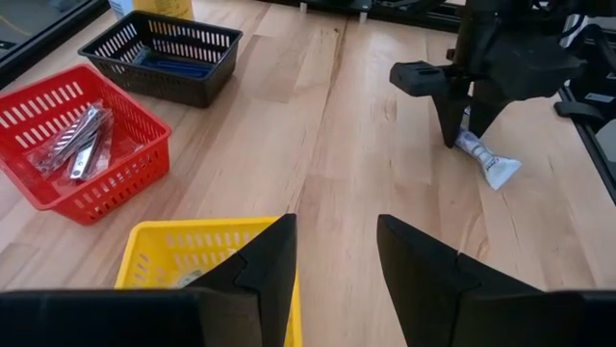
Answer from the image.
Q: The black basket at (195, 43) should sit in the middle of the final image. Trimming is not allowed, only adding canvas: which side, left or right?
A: left
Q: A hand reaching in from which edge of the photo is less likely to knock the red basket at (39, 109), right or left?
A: right
